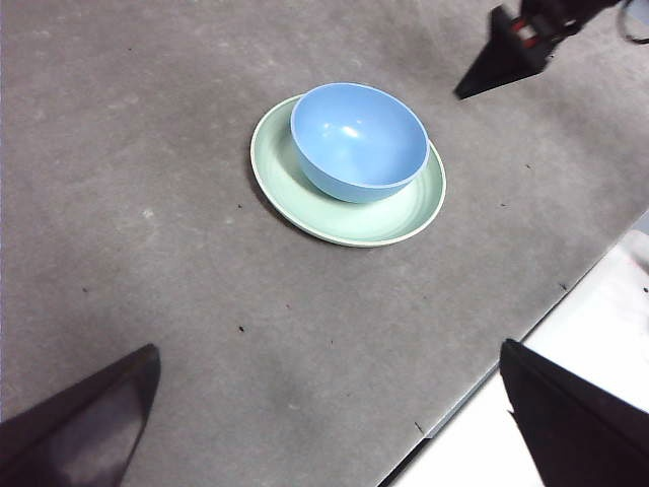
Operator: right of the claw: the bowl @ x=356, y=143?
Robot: Yep.
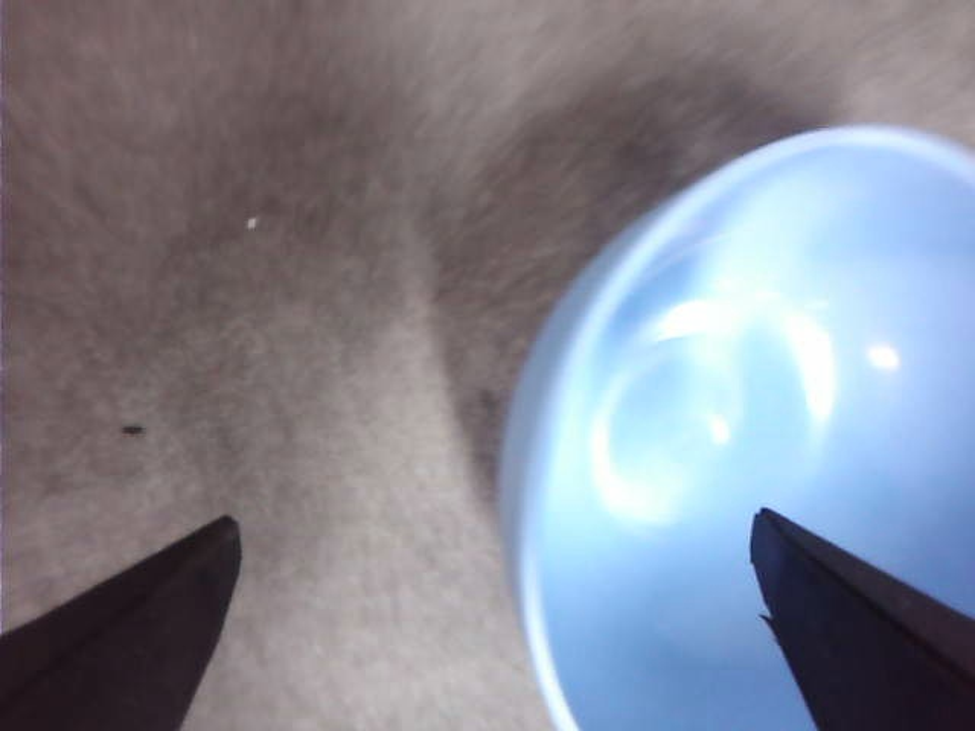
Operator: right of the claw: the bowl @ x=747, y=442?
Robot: Yep.
